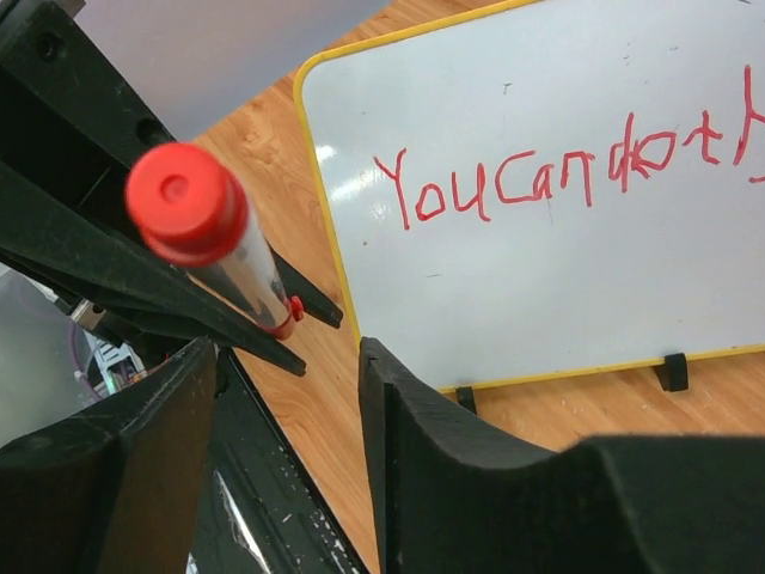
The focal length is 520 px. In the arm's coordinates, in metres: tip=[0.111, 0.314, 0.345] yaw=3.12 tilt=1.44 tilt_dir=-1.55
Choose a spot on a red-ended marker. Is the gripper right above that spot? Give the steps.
Red-ended marker: at (187, 202)
Going straight down, the gripper lands at: (414, 519)
Offset right in the image ≈ 0.025 m (measured parallel to the ground, though from here the point appears left of the landing spot)
Offset up in the image ≈ -0.034 m (measured parallel to the ground, though from here the point appears above the landing spot)
Image right, in the arm's axes = (cos(yaw), sin(yaw)) = (cos(3.12), sin(3.12)) = (-1.000, 0.022)
Image up, in the arm's axes = (-sin(yaw), cos(yaw)) = (-0.022, -1.000)
Move = offset right × image right + offset up × image up = 0.025 × (-1.000, 0.022) + (-0.034) × (-0.022, -1.000) = (-0.024, 0.035) m
New position = tip + move = (0.111, 0.314) + (-0.024, 0.035) = (0.087, 0.349) m
Distance to move = √((-0.024)² + 0.035²) = 0.042 m
Lined up (within 0.02 m)? 0.042 ≥ 0.02, so no
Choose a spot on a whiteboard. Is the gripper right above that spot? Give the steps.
Whiteboard: at (641, 262)
Going straight down, the gripper lands at: (414, 519)
Offset right in the image ≈ 0.188 m
Offset up in the image ≈ 0.147 m
Image right, in the arm's axes = (cos(yaw), sin(yaw)) = (cos(3.12), sin(3.12)) = (-1.000, 0.022)
Image up, in the arm's axes = (-sin(yaw), cos(yaw)) = (-0.022, -1.000)
Move = offset right × image right + offset up × image up = 0.188 × (-1.000, 0.022) + 0.147 × (-0.022, -1.000) = (-0.191, -0.143) m
New position = tip + move = (0.111, 0.314) + (-0.191, -0.143) = (-0.080, 0.171) m
Distance to move = √((-0.191)² + (-0.143)²) = 0.239 m
Lined up (within 0.02 m)? 0.239 ≥ 0.02, so no
